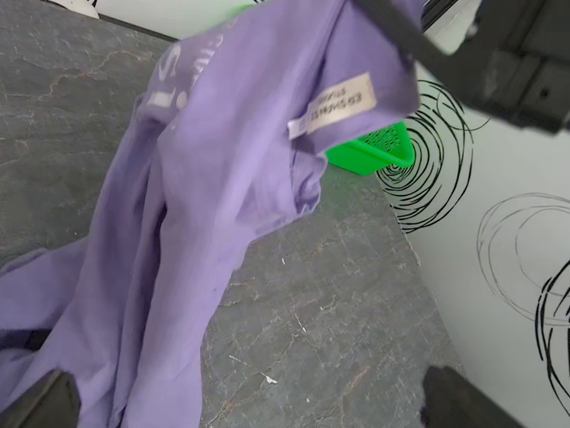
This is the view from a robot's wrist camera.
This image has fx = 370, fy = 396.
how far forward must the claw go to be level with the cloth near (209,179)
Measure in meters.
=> 0.111 meters
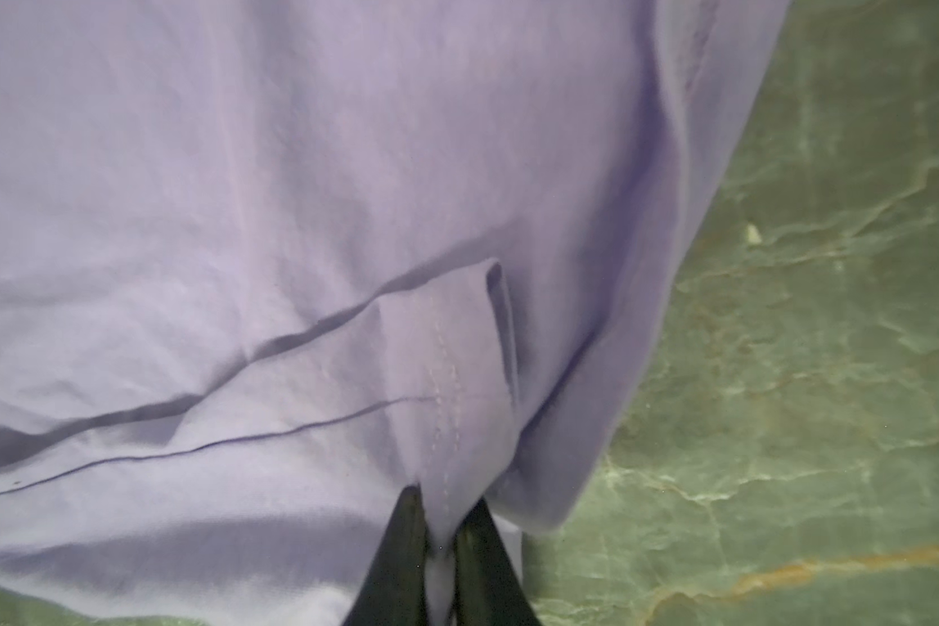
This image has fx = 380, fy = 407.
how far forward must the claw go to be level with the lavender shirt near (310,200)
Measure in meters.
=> 0.036 meters
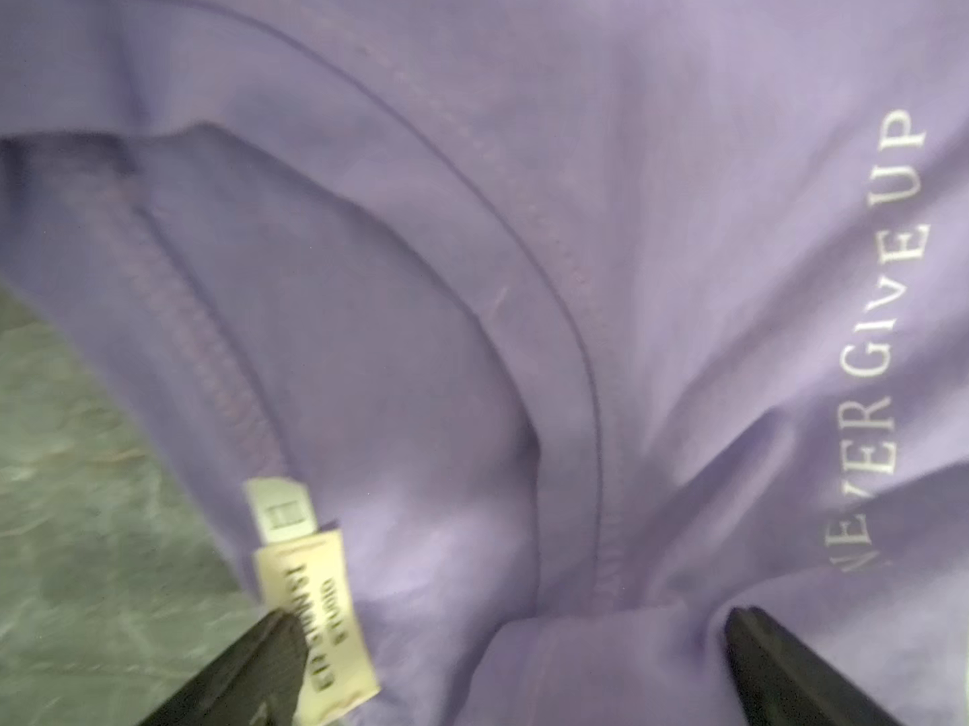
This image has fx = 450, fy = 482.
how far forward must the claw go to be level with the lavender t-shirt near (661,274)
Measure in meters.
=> 0.034 meters
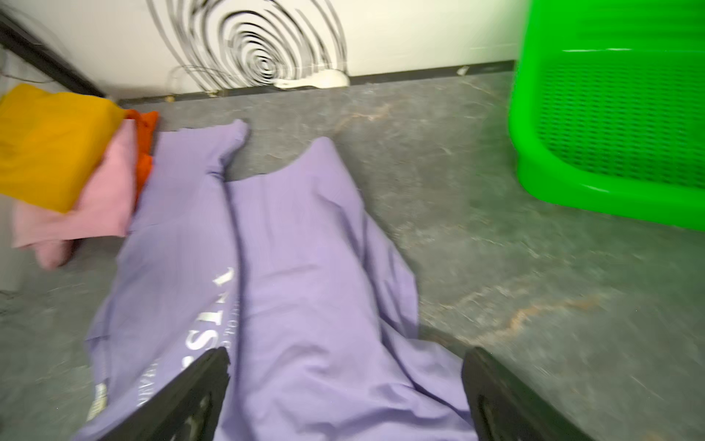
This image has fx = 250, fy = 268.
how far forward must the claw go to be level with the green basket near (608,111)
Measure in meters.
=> 0.236 meters
